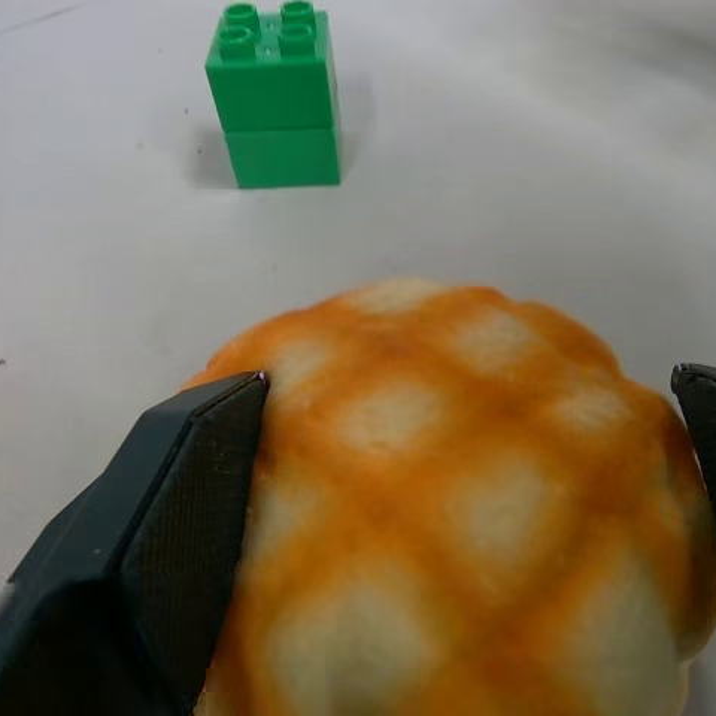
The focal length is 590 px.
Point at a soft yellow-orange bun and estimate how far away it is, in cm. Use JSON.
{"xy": [482, 533], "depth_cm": 6.8}
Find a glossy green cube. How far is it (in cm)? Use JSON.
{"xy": [269, 66], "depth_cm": 15.1}
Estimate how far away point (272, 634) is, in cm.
7.1
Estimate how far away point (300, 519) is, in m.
0.077
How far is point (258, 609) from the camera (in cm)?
7.4
